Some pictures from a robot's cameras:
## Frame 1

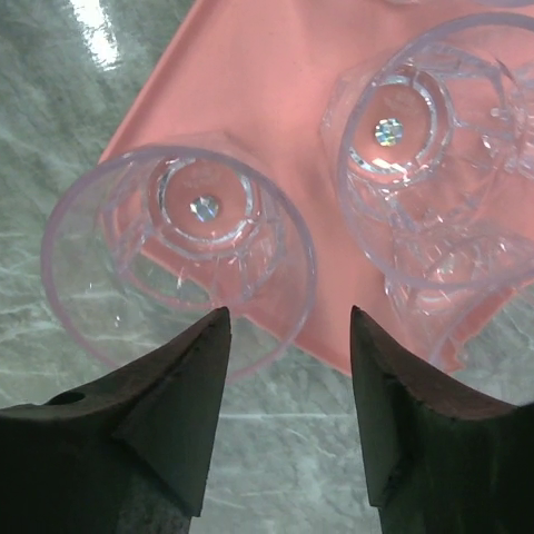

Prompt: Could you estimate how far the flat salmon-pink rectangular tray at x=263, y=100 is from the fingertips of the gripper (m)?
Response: 0.108 m.

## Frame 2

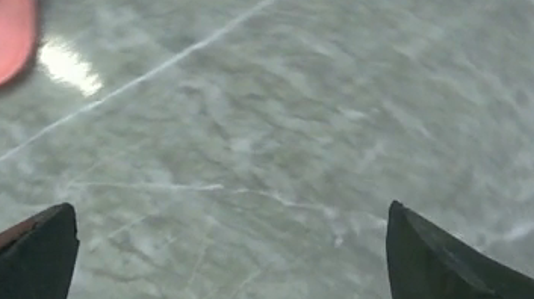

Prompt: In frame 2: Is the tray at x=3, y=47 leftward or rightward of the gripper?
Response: Left.

